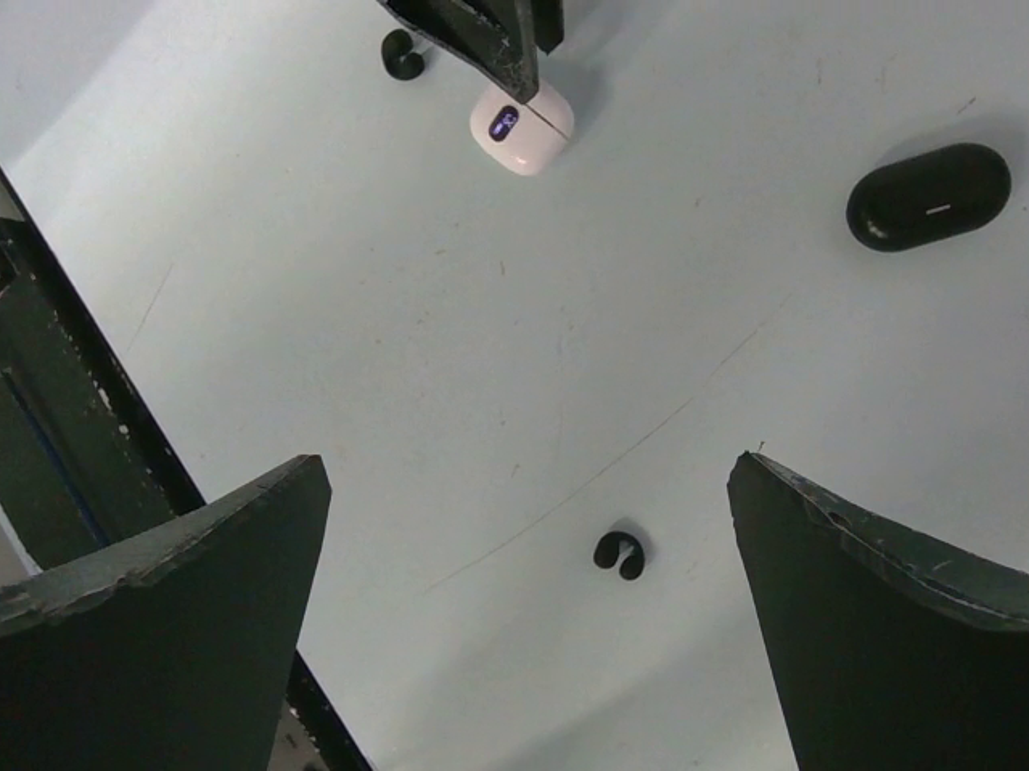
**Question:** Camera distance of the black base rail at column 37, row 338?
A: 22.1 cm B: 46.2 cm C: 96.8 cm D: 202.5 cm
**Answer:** B: 46.2 cm

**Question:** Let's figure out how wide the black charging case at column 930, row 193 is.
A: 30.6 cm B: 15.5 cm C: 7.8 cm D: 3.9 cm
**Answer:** D: 3.9 cm

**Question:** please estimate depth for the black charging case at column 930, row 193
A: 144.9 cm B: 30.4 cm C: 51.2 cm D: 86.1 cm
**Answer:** B: 30.4 cm

